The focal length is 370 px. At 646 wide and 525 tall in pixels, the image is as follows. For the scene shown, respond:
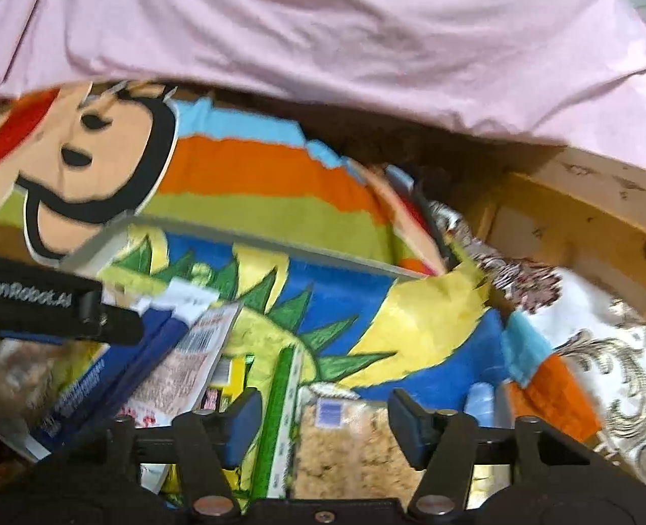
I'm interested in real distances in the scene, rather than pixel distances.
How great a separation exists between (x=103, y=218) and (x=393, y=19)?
0.431 m

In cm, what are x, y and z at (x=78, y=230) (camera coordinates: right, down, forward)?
(-24.5, -3.9, 32.2)

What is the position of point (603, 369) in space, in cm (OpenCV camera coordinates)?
(20.6, 7.2, 21.2)

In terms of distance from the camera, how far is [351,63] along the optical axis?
467 mm

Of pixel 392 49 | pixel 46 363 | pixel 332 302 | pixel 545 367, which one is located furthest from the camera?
pixel 392 49

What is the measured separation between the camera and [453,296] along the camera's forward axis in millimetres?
309

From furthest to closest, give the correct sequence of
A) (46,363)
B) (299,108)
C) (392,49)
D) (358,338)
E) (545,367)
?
(299,108)
(392,49)
(358,338)
(545,367)
(46,363)

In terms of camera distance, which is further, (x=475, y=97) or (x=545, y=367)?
(x=475, y=97)

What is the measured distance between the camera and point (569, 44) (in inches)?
16.07

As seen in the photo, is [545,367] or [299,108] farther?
[299,108]

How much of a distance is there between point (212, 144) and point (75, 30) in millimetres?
447

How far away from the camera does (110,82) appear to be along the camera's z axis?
0.454 m

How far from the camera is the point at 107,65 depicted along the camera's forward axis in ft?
1.499

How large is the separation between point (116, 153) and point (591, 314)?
0.504 metres

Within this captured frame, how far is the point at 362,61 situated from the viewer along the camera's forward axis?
0.464m

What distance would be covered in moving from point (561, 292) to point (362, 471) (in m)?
0.245

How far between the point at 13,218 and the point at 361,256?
1.201 ft

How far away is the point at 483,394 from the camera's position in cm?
22.5

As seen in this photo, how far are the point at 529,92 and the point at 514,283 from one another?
298 millimetres

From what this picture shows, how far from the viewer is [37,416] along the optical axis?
15.8cm

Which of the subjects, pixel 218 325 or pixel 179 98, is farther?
pixel 179 98

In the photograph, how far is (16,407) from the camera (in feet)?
0.495

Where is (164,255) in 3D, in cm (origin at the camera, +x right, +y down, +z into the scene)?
(-15.0, -0.9, 33.9)
